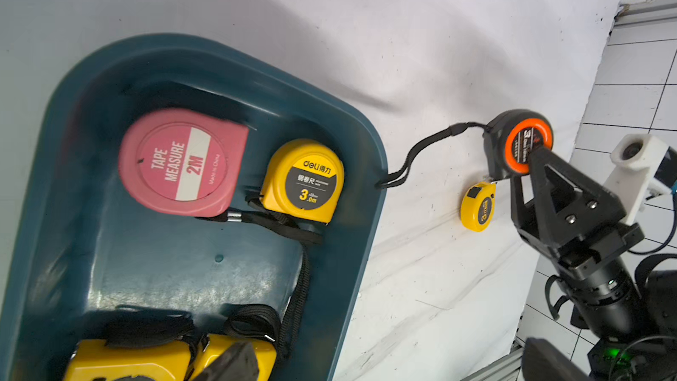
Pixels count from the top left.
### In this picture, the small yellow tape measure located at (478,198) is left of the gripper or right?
right

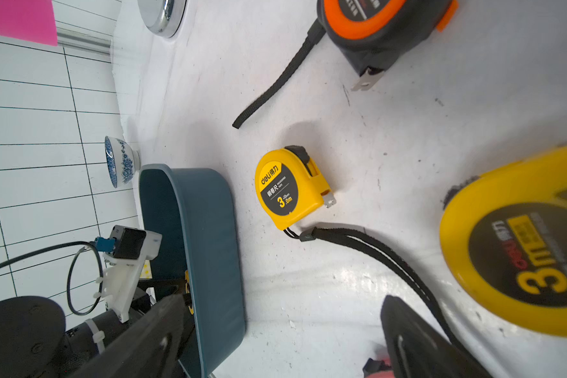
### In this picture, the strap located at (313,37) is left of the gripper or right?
right

